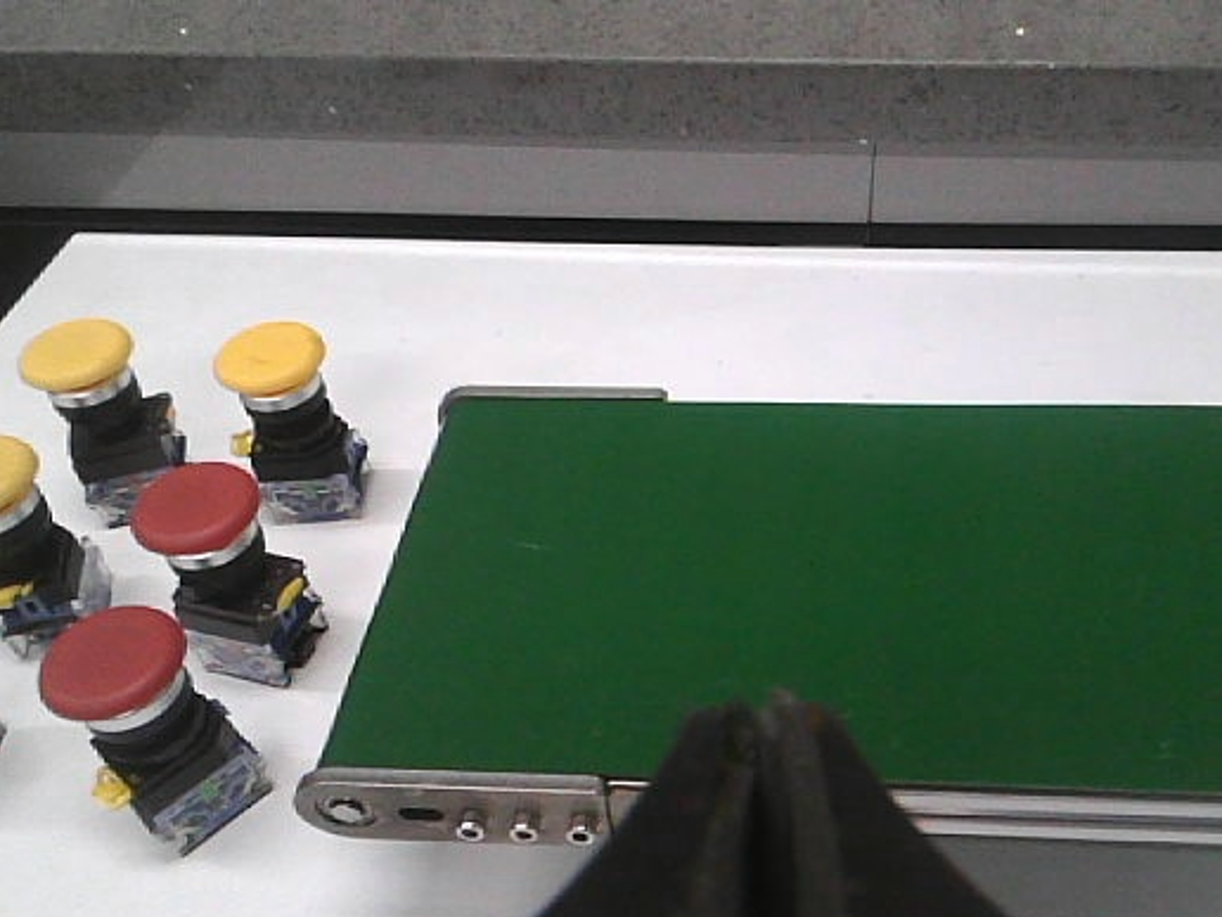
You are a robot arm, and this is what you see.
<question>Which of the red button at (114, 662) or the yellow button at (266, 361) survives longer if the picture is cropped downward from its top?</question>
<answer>the red button</answer>
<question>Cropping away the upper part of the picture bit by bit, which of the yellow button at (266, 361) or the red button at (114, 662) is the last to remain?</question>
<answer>the red button</answer>
